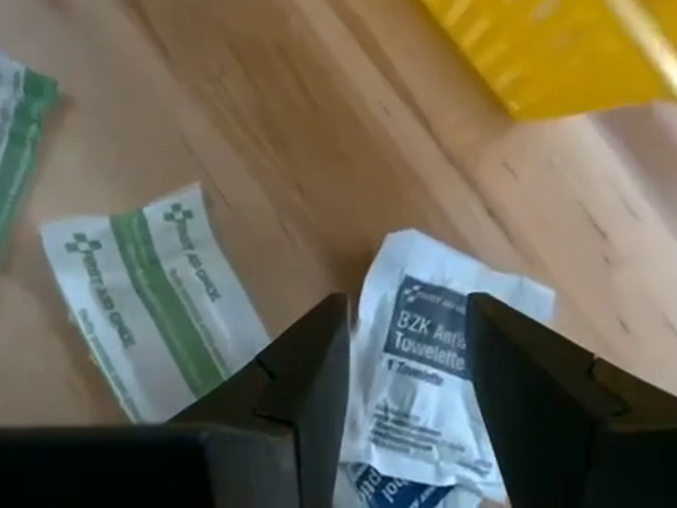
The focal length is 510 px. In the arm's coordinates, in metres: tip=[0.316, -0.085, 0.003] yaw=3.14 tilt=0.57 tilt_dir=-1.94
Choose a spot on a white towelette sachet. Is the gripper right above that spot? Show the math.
White towelette sachet: pixel (434, 354)
Spot straight below the gripper: (399, 312)
Gap right in the image ≈ 0.009 m
Gap up in the image ≈ -0.010 m
Image right, in the arm's axes = (cos(yaw), sin(yaw)) = (cos(3.14), sin(3.14)) = (-1.000, 0.002)
Image up, in the arm's axes = (-sin(yaw), cos(yaw)) = (-0.002, -1.000)
Move = gap right × image right + gap up × image up = 0.009 × (-1.000, 0.002) + (-0.010) × (-0.002, -1.000) = (-0.009, 0.010) m
New position = tip + move = (0.316, -0.085) + (-0.009, 0.010) = (0.307, -0.075) m
Distance to move = √((-0.009)² + 0.010²) = 0.013 m
Lined up (within 0.02 m)? 0.013 < 0.02, so yes
